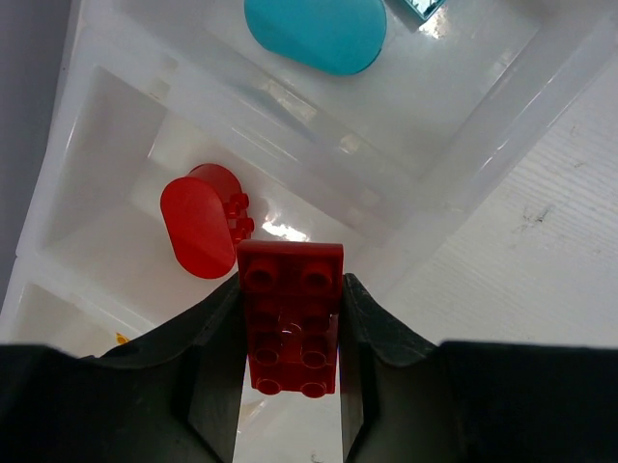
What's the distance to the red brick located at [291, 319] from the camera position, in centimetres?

12.6

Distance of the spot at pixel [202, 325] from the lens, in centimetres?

9.1

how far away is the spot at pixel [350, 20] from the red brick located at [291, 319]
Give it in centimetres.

12.7

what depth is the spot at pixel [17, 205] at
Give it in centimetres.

27.2

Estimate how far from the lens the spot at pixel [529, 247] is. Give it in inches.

8.8

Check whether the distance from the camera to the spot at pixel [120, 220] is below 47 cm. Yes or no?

Yes

